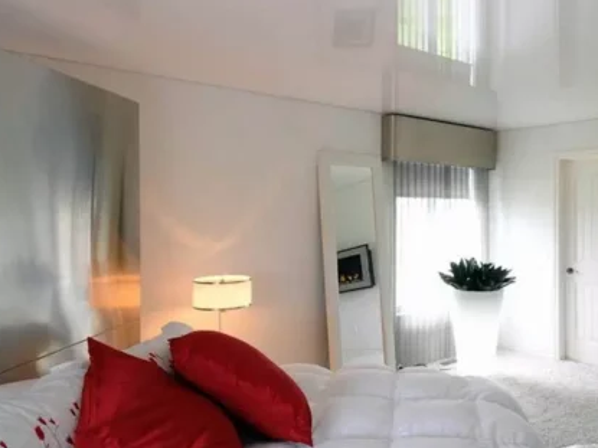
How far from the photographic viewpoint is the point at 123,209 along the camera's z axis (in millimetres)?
2945

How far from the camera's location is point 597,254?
14.7 feet

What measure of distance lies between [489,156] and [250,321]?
2895 mm

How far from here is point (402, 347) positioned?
4.73m

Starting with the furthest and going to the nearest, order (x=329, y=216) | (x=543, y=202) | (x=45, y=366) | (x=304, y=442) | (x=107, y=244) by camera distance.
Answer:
(x=543, y=202)
(x=329, y=216)
(x=107, y=244)
(x=45, y=366)
(x=304, y=442)

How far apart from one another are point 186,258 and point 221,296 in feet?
1.57

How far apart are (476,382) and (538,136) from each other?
11.4 ft

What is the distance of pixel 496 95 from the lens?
15.3ft

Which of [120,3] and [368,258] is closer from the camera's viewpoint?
[120,3]

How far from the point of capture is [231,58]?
335 cm

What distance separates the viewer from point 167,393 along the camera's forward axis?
1604 mm

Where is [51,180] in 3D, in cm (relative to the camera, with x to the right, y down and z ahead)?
(-95, -18, 234)

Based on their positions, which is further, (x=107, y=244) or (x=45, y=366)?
(x=107, y=244)

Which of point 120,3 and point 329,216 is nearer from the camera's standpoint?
point 120,3

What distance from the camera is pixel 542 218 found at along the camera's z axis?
4.81 m

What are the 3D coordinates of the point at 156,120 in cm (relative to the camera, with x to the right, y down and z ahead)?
(-81, -62, 339)

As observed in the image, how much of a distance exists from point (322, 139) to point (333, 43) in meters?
0.88

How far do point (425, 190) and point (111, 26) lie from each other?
295cm

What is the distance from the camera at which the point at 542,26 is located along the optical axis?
357 centimetres

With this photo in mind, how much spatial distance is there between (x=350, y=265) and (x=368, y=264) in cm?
18

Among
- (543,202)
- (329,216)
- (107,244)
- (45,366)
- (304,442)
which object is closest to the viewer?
(304,442)

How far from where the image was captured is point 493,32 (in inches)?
153

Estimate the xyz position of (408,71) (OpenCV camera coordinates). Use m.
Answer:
(0.83, -1.15, 3.92)
